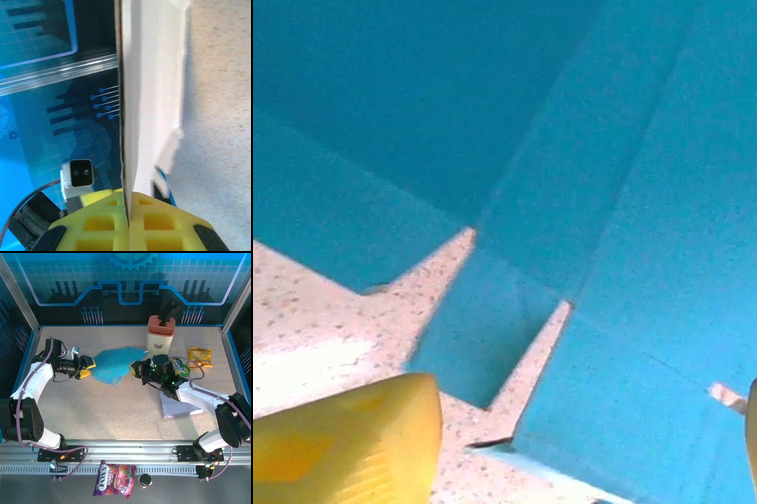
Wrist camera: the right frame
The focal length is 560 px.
From fingertips to the paper box located at (730, 230), what's the distance? I need it in m.
About 0.071 meters.

